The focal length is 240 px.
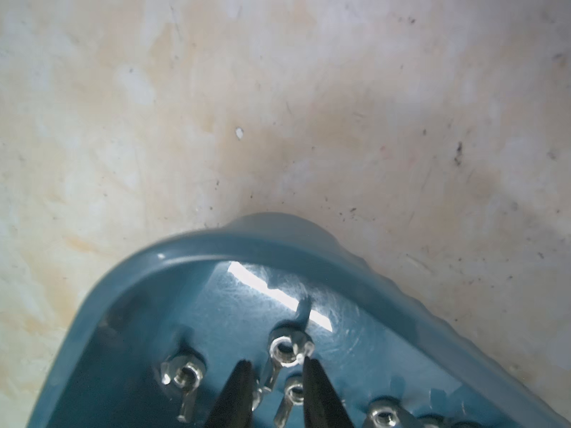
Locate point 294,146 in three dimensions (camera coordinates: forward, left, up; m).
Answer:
(0.106, -0.004, 0.027)

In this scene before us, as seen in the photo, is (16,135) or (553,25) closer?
(553,25)

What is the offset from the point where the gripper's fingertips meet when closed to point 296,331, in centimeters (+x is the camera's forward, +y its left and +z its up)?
(3.1, -0.3, -0.4)

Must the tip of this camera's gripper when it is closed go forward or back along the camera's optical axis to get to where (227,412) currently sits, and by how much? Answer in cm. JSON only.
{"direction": "back", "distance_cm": 3.0}

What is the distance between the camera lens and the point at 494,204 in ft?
0.339

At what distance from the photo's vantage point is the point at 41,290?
0.472 ft

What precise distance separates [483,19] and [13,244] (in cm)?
24.9

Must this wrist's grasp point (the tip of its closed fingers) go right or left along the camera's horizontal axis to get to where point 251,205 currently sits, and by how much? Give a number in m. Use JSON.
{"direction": "left", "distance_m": 0.019}

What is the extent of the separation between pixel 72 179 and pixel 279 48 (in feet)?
0.390

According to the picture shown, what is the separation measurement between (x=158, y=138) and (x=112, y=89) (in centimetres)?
2.7

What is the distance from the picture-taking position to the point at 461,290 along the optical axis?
115mm

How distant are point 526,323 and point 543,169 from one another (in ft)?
0.225

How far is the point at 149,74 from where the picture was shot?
10.4 cm

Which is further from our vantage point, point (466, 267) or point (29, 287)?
point (29, 287)

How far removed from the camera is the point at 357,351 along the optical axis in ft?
0.415

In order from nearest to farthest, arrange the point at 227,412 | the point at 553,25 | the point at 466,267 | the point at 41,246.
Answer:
the point at 227,412 < the point at 553,25 < the point at 466,267 < the point at 41,246

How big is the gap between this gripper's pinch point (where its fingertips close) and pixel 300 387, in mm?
60

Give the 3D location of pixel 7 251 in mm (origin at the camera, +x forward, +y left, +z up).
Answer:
(139, 167, -21)

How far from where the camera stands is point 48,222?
130 mm

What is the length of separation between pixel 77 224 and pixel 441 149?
182 mm

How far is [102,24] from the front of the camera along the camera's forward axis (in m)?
0.101

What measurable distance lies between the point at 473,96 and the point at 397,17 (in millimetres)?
40

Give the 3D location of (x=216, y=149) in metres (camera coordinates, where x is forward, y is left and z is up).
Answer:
(0.109, 0.031, 0.027)

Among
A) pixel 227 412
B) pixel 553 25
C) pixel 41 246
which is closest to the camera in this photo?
pixel 227 412

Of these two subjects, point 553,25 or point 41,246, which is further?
point 41,246

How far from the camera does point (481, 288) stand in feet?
0.372

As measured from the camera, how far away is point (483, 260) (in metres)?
0.110
